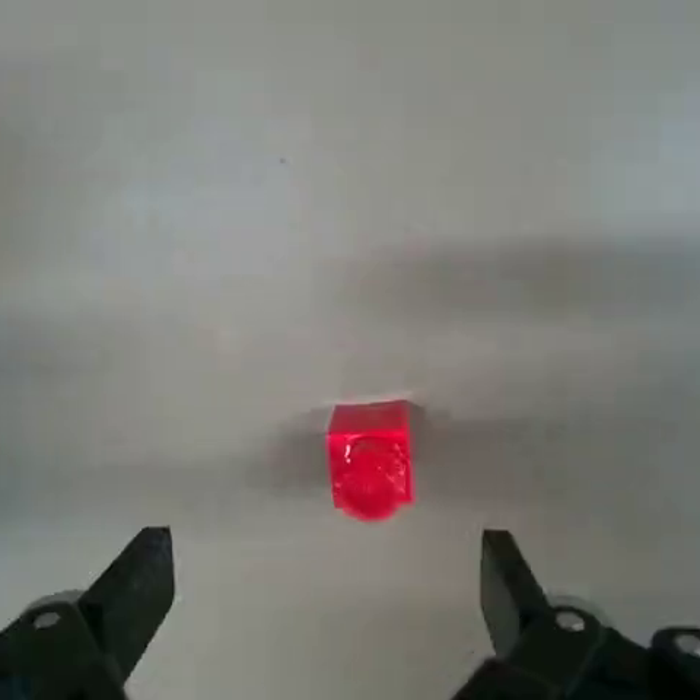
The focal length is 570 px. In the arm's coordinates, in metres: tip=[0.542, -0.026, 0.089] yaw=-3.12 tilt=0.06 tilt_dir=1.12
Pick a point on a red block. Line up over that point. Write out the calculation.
Red block: pixel (369, 460)
Going straight down, the gripper lands at: (344, 465)
Gap right in the picture ≈ 0.010 m
Gap up in the picture ≈ 0.003 m
Picture right, in the arm's axes = (cos(yaw), sin(yaw)) = (cos(-3.12), sin(-3.12)) = (-1.000, -0.022)
Picture up, in the arm's axes = (-sin(yaw), cos(yaw)) = (0.022, -1.000)
Move = gap right × picture right + gap up × picture up = 0.010 × (-1.000, -0.022) + 0.003 × (0.022, -1.000) = (-0.010, -0.003) m
Target = tip + move = (0.542, -0.026) + (-0.010, -0.003) = (0.532, -0.029) m
Length of the move = √((-0.010)² + (-0.003)²) = 0.010 m
Lined up to begin with (within 0.02 m)? 0.010 < 0.02, so yes
